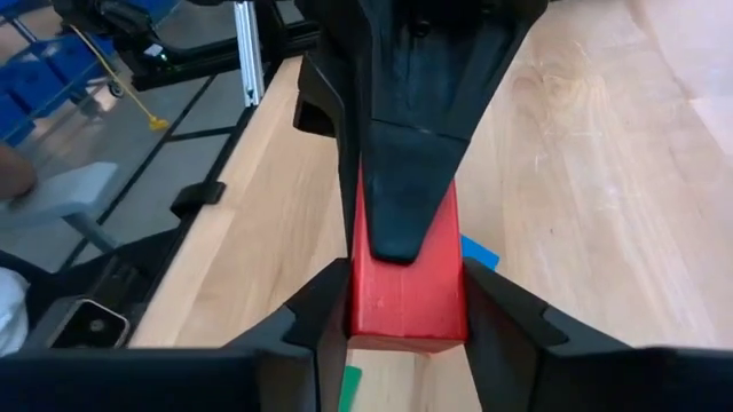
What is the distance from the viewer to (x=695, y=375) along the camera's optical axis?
36 mm

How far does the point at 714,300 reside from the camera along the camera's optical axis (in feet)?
0.618

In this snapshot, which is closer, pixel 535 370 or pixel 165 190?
pixel 535 370

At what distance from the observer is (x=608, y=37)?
0.351 m

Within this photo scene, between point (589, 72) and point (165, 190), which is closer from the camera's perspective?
point (589, 72)

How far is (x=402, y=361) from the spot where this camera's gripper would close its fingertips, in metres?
0.126

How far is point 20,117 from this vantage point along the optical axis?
2.424 metres

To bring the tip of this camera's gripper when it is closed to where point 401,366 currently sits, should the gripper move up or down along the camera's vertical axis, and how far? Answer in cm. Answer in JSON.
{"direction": "down", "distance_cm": 7.2}

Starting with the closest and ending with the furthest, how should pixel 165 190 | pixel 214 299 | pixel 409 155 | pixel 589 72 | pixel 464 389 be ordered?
pixel 409 155 → pixel 464 389 → pixel 214 299 → pixel 589 72 → pixel 165 190

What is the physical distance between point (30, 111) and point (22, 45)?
0.666m

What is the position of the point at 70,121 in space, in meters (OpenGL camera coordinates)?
(-2.165, 0.620, -2.681)

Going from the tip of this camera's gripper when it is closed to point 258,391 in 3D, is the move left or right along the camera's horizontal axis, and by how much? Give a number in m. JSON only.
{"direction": "left", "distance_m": 0.022}

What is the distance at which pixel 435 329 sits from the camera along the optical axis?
0.293 ft

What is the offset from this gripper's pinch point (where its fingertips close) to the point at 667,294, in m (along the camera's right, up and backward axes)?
(0.148, -0.028, -0.087)

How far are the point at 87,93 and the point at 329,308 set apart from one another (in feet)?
11.584

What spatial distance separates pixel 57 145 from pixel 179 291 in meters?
3.106

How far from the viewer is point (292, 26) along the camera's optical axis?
52.4 centimetres

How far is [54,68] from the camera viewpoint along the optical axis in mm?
2562

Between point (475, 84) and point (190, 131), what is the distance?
7.846ft

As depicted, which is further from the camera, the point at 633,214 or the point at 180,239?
the point at 180,239

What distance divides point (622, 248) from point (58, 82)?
3.443 m

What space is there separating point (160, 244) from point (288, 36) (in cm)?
34.0

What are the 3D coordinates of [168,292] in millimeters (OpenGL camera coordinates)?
(-162, -69, -300)

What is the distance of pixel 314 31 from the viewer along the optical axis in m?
0.529

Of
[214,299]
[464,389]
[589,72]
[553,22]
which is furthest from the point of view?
[553,22]

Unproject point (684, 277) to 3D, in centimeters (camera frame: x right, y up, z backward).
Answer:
(17.0, -3.8, -19.9)

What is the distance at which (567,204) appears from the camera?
0.249 m
